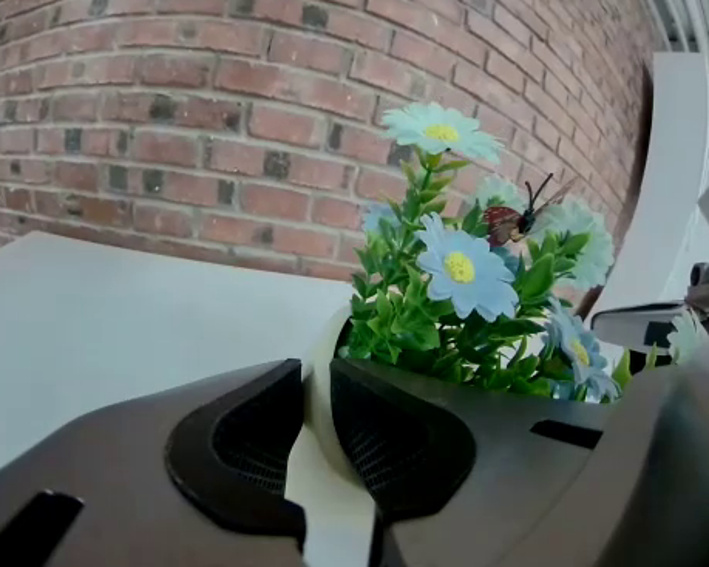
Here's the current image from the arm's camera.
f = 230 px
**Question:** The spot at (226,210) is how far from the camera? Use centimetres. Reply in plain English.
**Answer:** Roughly 31.2 cm from the viewpoint.

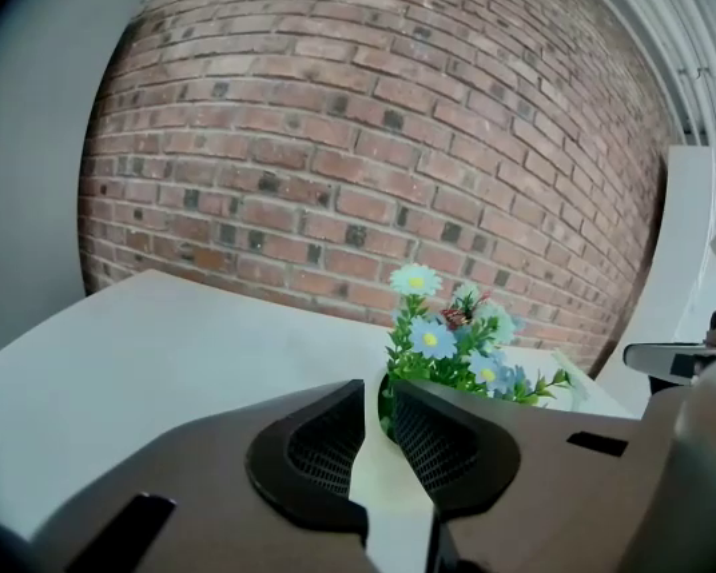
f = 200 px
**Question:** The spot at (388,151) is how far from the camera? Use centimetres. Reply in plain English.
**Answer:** Roughly 32.9 cm from the viewpoint.

